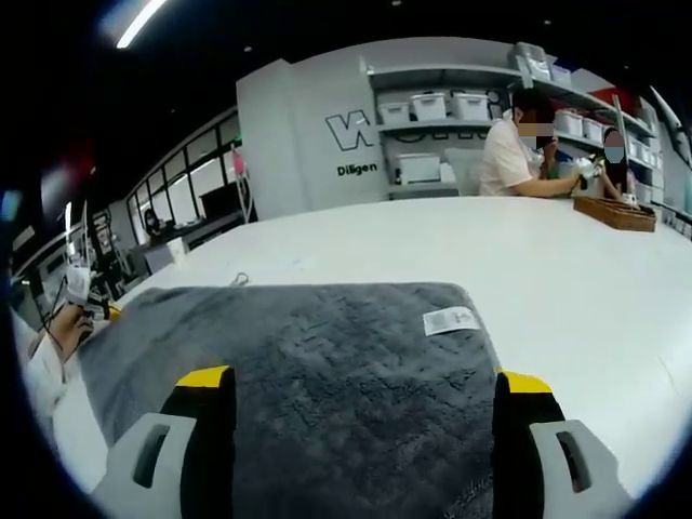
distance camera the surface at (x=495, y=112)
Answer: Approximately 178.4 cm
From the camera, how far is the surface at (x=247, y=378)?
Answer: Approximately 17.1 cm
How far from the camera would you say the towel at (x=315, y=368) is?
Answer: Approximately 17.8 cm
